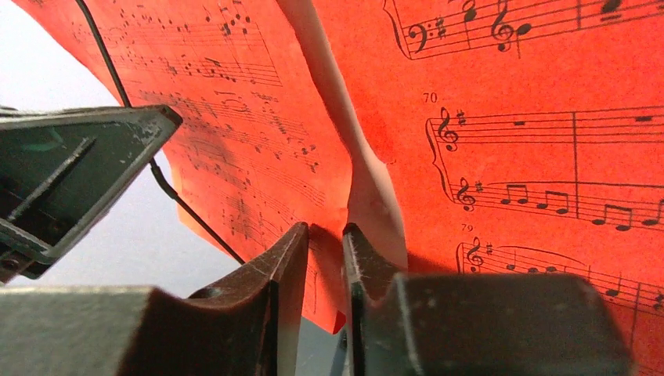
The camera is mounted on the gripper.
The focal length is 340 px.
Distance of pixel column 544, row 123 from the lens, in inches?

About 2.8 in.

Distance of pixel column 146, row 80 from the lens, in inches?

About 7.0 in.

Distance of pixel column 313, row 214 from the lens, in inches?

About 5.9 in.

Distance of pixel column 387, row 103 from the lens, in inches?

About 3.7 in.

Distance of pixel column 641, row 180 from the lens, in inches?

About 2.5 in.

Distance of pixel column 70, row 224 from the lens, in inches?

About 6.4 in.

